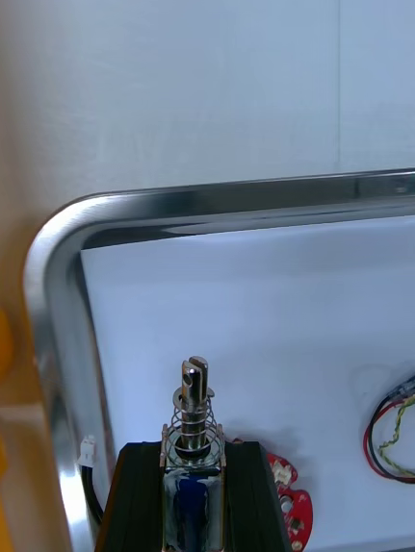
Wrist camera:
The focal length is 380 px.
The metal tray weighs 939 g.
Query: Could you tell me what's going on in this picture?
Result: A gripper with a slotted metal shaft at its tip is over a shiny metal tray lined with white paper, with some wires and a red part lying in it.
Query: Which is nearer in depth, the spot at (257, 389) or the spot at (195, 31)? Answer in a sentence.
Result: That's the spot at (195, 31).
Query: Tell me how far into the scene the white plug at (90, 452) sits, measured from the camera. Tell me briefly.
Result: Maybe 18.2 cm.
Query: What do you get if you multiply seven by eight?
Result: Fifty-six
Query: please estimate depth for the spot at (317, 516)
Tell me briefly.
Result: 22.9 cm, roughly.
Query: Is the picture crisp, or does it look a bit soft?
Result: It looks a bit soft and slightly blurry.
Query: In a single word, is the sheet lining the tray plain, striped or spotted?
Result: Plain
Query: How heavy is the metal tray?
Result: 939 g
